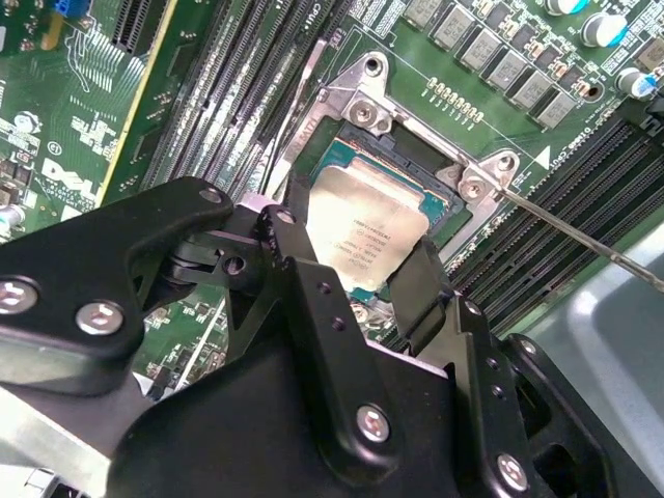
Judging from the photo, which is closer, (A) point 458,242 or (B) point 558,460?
(B) point 558,460

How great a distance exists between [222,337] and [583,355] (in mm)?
155

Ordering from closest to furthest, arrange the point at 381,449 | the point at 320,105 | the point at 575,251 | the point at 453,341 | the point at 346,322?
the point at 381,449 → the point at 346,322 → the point at 453,341 → the point at 320,105 → the point at 575,251

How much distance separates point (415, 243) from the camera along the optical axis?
0.148 metres

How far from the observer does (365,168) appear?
0.450 feet

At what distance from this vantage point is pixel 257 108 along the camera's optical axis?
13.9 cm

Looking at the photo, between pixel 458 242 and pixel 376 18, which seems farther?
pixel 458 242

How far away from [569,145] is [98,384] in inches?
5.91

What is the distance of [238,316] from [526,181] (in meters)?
0.111

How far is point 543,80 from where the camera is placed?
0.406 ft

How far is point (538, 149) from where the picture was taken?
14.0 cm

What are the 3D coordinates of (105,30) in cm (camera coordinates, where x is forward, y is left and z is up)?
(13.0, 7.2, 6.9)

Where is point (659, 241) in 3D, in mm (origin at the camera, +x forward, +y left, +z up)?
(153, -124, 2)

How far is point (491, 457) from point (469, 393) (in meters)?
0.016

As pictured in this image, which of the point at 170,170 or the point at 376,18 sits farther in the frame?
the point at 170,170

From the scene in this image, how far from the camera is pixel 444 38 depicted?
4.71 inches

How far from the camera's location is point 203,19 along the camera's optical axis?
0.387 ft

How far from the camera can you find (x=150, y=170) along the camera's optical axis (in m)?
0.150

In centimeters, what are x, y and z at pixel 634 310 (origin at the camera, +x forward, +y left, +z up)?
(14.8, -11.1, -2.3)

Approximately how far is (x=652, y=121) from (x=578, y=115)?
2.0 cm

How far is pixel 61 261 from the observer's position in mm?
65

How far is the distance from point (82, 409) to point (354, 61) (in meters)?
0.117

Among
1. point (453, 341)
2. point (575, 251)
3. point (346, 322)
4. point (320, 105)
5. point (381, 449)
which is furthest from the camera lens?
point (575, 251)
